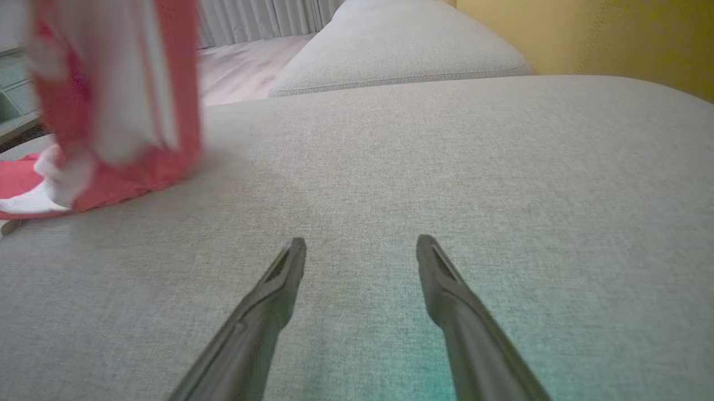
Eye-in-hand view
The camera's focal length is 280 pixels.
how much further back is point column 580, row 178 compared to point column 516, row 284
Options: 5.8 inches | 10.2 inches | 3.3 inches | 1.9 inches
1.9 inches
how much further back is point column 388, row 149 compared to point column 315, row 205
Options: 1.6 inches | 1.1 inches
1.6 inches
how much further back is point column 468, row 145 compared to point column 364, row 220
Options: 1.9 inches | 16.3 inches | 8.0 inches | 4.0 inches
1.9 inches
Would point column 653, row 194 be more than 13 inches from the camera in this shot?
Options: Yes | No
No
